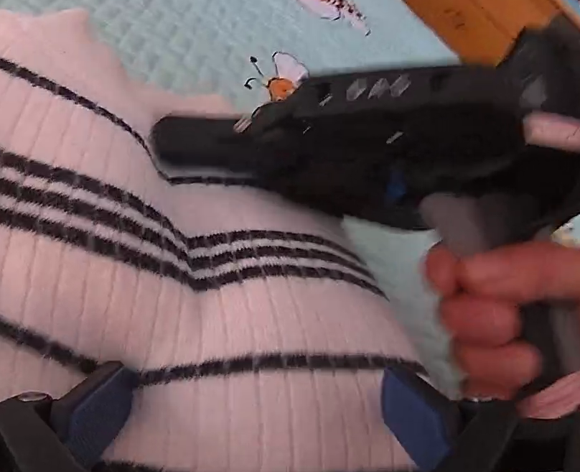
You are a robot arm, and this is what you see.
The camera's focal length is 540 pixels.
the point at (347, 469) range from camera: 5.5 inches
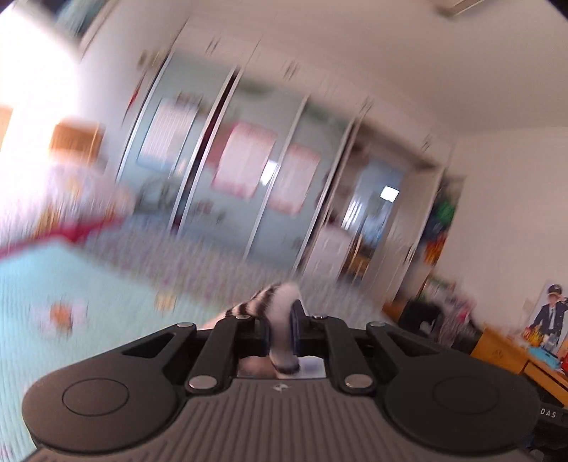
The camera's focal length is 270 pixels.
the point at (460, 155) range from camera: 95.1 inches
